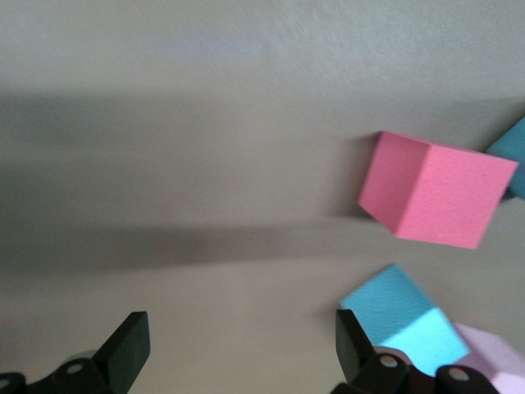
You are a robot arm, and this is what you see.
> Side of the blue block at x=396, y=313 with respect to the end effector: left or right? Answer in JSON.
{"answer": "right"}
